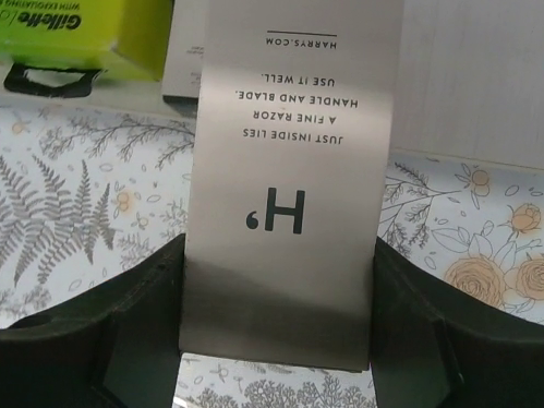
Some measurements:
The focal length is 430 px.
Estimate the camera's range to the surface at x=134, y=76. [centimetres] Use a full sentence.
=> From where the picture was taken, the surface at x=134, y=76 is about 23.5 cm away.
camera to the surface at x=84, y=26 longer than camera to the surface at x=366, y=224?
=> Yes
For this image, determine the depth of the surface at x=328, y=326. [centimetres] Use a full sentence.
=> The surface at x=328, y=326 lies at roughly 12.6 cm from the camera.
Estimate depth: the surface at x=440, y=132. [centimetres] Use a full sentence.
=> Along the camera's viewing axis, the surface at x=440, y=132 is 22.0 cm out.
